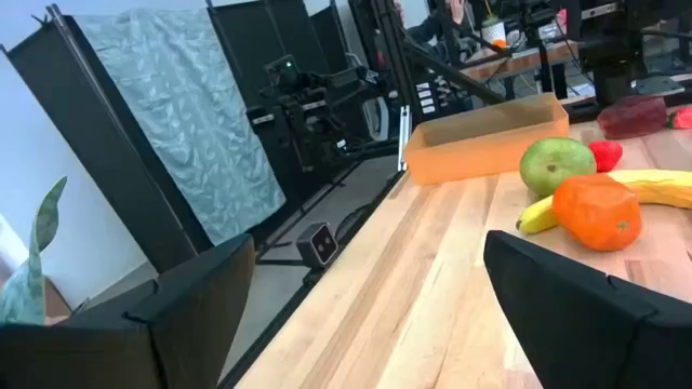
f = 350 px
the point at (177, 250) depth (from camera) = 7.2 feet
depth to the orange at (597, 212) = 1.0 feet
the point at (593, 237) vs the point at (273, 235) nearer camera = The point at (593, 237)
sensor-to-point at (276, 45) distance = 9.3 feet
